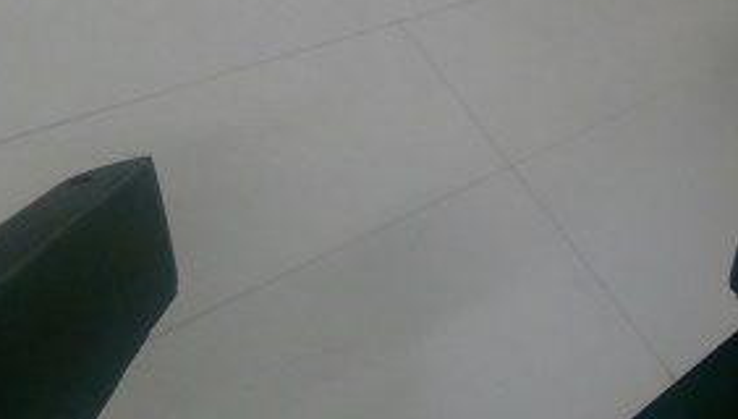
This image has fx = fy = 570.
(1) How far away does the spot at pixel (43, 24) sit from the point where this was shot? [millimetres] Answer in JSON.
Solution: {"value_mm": 246}
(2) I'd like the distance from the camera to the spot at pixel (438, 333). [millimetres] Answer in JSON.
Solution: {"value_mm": 202}
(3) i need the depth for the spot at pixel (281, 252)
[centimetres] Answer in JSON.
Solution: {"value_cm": 21.0}
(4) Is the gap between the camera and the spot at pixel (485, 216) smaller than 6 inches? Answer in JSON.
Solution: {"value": false}
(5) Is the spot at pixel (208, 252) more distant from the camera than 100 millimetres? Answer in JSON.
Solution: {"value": true}
